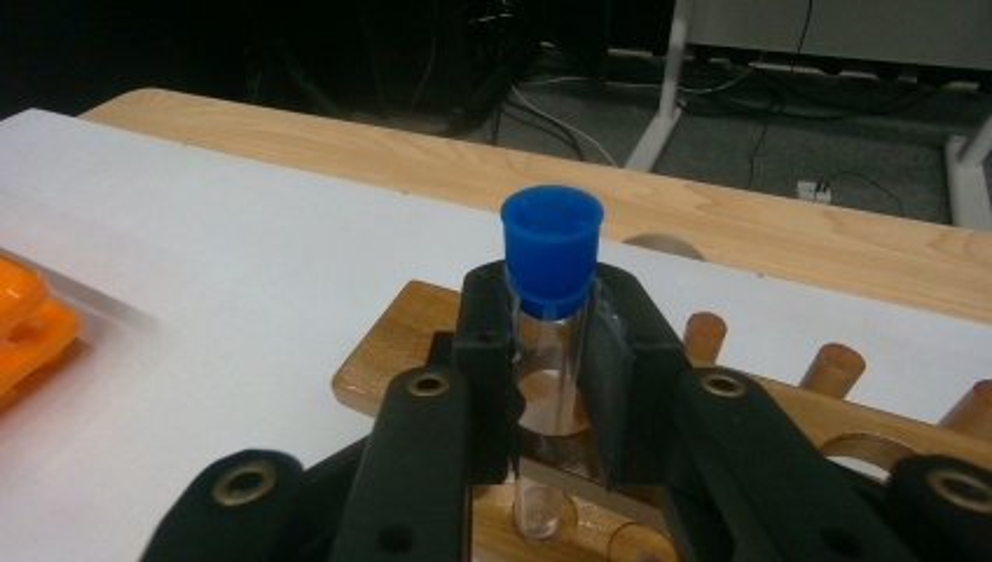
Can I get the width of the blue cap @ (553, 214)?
13 millimeters
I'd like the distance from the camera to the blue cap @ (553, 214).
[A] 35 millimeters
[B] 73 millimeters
B
